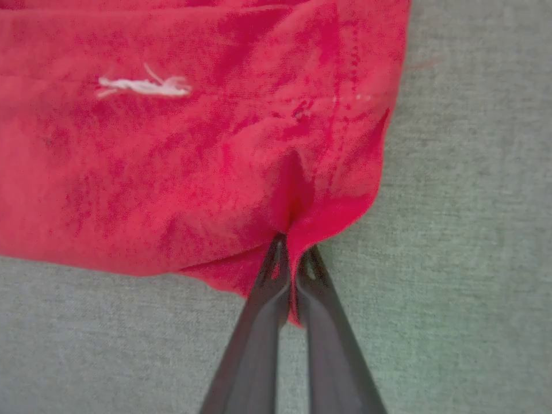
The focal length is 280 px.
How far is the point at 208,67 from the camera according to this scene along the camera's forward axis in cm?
8.8

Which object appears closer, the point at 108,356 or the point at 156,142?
the point at 156,142

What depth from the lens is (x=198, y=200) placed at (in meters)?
0.094

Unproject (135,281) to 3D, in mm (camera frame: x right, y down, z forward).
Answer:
(-52, 28, 108)

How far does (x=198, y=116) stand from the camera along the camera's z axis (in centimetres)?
9.1

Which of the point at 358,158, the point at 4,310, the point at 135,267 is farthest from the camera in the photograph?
the point at 4,310

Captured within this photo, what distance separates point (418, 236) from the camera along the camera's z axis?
8.7 cm

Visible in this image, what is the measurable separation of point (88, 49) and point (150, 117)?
30 millimetres

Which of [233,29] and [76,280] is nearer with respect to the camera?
[233,29]

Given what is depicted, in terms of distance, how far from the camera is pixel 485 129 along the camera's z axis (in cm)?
7.9

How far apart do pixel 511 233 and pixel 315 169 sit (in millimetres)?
64

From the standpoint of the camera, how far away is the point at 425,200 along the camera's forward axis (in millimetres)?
85

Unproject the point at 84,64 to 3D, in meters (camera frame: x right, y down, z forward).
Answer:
(-0.063, -0.047, 0.094)

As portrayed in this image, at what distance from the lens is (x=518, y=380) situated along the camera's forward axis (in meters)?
0.090

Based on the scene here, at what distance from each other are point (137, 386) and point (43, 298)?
0.172ft

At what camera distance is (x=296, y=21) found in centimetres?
8.0

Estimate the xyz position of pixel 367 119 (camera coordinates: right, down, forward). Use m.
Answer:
(0.027, -0.025, 0.081)

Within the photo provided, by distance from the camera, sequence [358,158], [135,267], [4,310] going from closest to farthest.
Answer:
[358,158] < [135,267] < [4,310]

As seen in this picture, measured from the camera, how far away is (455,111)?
0.080m

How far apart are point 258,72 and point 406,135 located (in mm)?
49

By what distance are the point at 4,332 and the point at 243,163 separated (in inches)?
5.35

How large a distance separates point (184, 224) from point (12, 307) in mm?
93

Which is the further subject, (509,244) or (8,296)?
(8,296)
